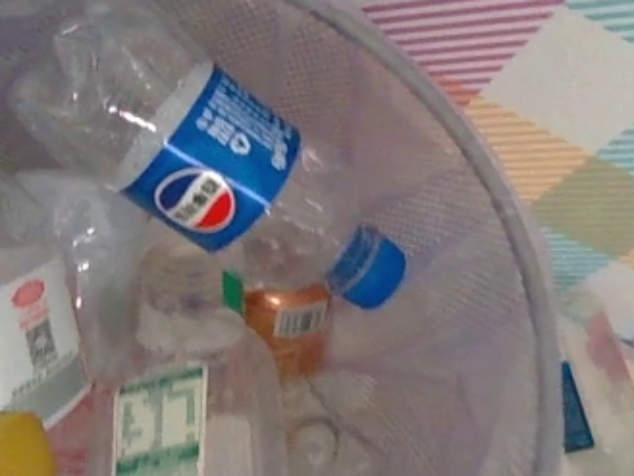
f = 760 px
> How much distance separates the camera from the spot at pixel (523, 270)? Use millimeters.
263 mm
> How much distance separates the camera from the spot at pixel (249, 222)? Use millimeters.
272 mm
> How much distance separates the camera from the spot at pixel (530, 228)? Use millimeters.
269 mm
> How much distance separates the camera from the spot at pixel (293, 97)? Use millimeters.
302 mm
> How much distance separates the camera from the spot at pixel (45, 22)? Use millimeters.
272 mm
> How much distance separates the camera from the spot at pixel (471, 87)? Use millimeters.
442 mm
